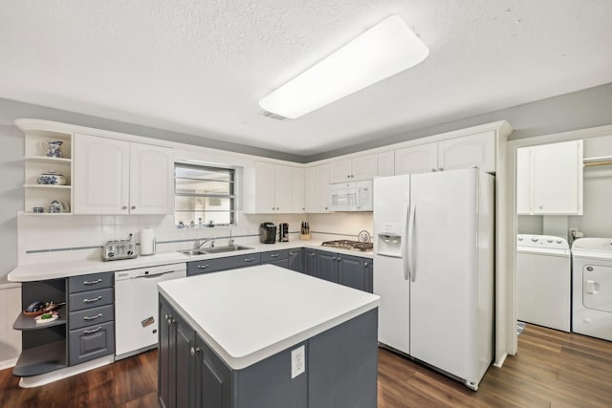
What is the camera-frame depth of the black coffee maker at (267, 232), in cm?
406.6
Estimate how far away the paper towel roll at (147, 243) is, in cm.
293.9
